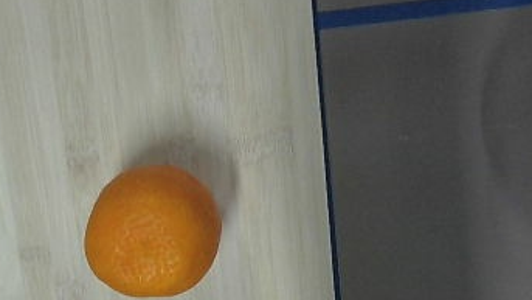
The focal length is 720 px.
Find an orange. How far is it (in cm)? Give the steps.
Position in the image: (152, 230)
Opposite edges: (86, 230), (221, 230)
Span in pixels = 221 − 86 = 135 px
Real span ≈ 6.9 cm
Depth = focal length × real span ÷ span in pixels = 720 × 6.9 ÷ 135 = 36.8 cm
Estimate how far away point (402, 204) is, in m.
0.433
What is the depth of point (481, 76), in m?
0.413
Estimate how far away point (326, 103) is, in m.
0.421
